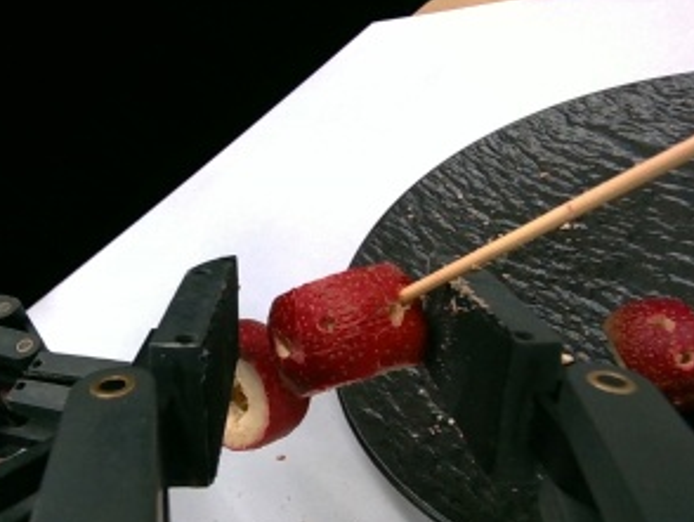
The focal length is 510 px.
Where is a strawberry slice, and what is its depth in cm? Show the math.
Position in the image: (345, 334)
Edge pixels: (274, 348), (422, 306)
Span in pixels = √((422 − 274)² + (348 − 306)²) = 154 px
True span ≈ 2.8 cm
Depth = focal length × true span ÷ span in pixels = 510 × 2.8 ÷ 154 = 9.3 cm
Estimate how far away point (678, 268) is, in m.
0.17
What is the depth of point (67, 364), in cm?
16.4
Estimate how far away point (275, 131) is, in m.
0.50
